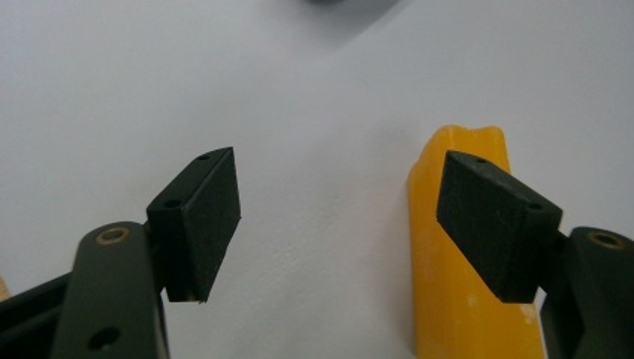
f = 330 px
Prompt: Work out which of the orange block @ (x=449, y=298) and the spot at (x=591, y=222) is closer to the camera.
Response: the orange block @ (x=449, y=298)

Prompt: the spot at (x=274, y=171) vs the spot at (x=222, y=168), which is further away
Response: the spot at (x=274, y=171)

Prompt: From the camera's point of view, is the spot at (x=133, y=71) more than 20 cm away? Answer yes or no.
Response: yes

